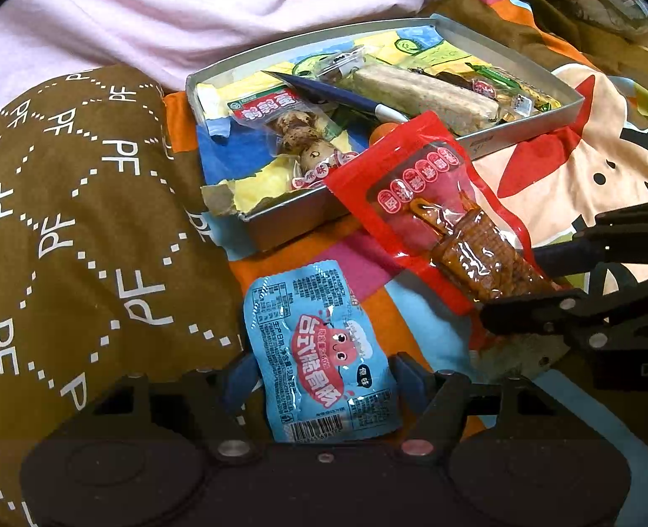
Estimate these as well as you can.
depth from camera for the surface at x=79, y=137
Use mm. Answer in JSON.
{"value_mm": 152}
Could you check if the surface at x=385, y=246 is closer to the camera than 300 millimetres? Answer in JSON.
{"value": true}
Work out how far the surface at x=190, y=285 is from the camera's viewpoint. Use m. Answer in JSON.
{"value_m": 0.156}
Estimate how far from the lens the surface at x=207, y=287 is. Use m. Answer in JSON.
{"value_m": 0.162}
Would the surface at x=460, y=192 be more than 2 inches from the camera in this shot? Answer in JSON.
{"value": true}
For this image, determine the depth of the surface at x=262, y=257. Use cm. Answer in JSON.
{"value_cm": 19.8}
